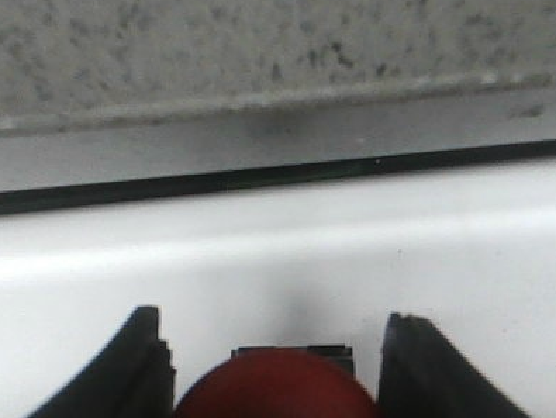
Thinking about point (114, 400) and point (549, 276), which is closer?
point (114, 400)

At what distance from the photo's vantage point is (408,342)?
0.109 metres

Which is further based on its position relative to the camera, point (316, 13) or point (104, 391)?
point (316, 13)

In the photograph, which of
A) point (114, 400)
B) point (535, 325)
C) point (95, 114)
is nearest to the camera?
point (114, 400)

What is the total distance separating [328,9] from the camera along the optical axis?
125mm

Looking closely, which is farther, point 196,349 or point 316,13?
point 196,349

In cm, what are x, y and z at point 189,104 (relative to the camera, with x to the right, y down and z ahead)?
(-1.6, -1.9, 12.3)

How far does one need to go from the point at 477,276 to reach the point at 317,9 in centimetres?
11.7

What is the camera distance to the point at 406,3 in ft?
0.410

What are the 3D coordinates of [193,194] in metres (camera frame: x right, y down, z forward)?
(-0.027, -0.004, 0.219)

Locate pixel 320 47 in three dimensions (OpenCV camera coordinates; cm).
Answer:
(0.8, -2.9, 12.4)

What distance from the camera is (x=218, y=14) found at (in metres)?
0.125

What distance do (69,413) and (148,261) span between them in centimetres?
13.0

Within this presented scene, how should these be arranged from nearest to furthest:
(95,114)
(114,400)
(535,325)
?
(114,400), (95,114), (535,325)

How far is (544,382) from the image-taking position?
20.5 centimetres

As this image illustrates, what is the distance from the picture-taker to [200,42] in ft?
0.408

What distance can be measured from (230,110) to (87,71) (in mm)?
26

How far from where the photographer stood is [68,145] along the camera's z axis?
0.437 ft

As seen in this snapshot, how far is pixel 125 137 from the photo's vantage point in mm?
131

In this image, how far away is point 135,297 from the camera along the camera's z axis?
212 millimetres

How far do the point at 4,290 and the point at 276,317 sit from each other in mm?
84

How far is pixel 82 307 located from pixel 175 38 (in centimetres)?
11.4

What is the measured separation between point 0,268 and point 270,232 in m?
0.084
